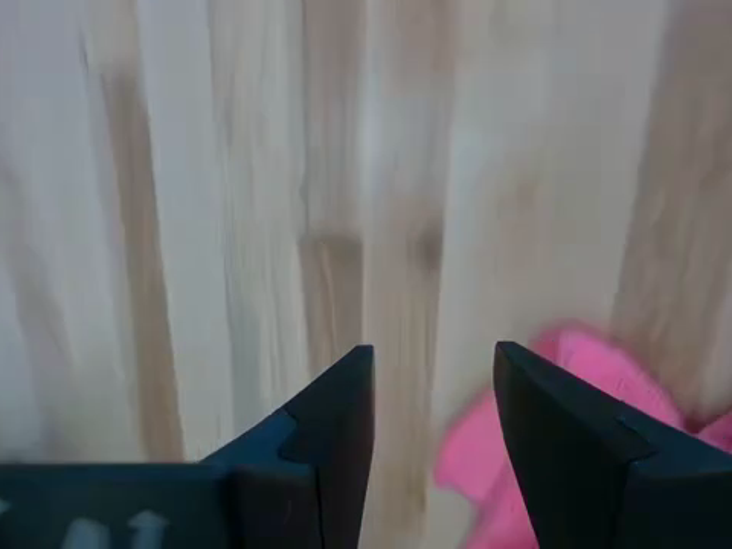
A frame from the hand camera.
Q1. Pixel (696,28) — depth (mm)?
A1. about 200 mm

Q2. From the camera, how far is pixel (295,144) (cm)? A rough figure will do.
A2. about 27 cm

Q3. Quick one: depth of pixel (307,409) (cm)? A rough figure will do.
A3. about 7 cm

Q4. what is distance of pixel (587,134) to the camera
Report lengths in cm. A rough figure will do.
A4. about 22 cm

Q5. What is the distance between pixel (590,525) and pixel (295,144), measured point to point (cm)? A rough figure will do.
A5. about 24 cm

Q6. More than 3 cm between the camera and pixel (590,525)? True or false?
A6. true

